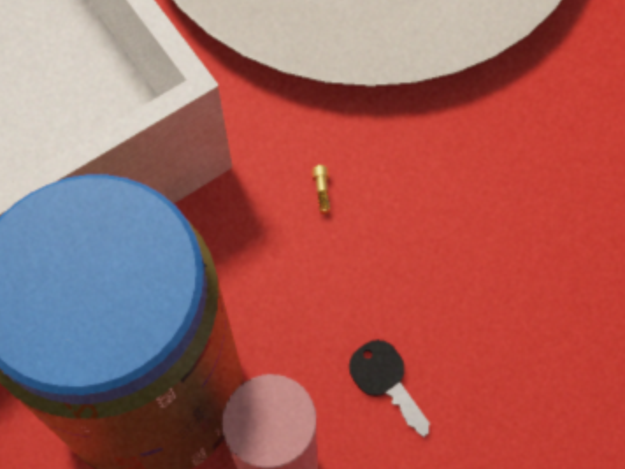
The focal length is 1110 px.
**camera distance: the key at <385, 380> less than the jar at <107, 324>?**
no

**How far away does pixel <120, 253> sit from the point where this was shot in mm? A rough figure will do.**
335mm

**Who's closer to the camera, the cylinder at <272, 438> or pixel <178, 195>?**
the cylinder at <272, 438>

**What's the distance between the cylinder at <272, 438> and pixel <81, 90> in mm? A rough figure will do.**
217mm

